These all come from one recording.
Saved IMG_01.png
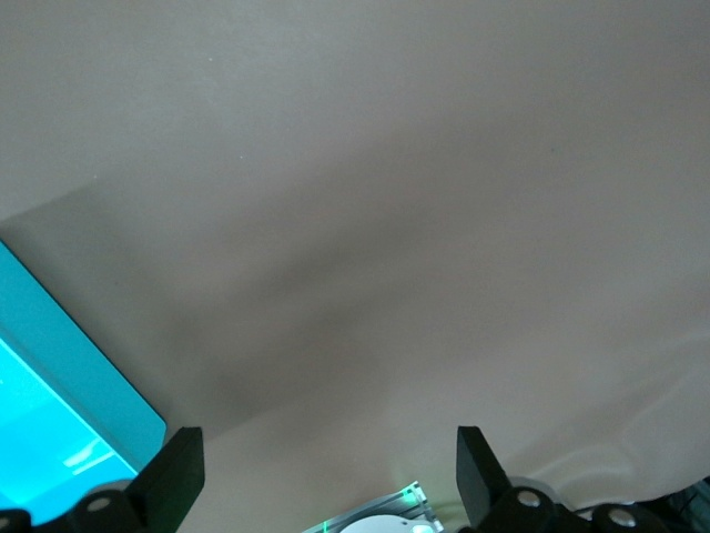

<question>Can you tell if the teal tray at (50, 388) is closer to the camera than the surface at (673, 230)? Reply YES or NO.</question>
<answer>YES</answer>
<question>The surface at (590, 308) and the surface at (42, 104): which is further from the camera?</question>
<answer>the surface at (590, 308)</answer>
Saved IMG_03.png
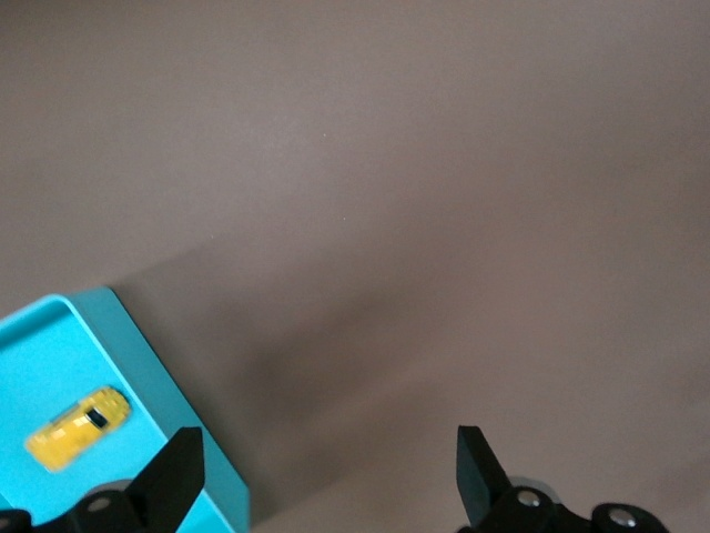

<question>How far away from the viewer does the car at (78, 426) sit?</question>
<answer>17.9 inches</answer>
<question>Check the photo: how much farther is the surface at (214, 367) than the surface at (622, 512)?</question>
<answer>15.8 inches</answer>
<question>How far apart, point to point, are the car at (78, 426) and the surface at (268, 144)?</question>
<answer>14.4 inches</answer>
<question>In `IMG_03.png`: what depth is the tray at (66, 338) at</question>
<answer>18.3 inches</answer>
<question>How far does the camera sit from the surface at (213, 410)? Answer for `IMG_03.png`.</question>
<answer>19.9 inches</answer>
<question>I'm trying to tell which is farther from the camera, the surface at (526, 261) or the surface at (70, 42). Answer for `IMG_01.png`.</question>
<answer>the surface at (526, 261)</answer>
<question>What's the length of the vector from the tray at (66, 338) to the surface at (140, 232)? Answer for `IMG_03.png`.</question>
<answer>5.7 inches</answer>
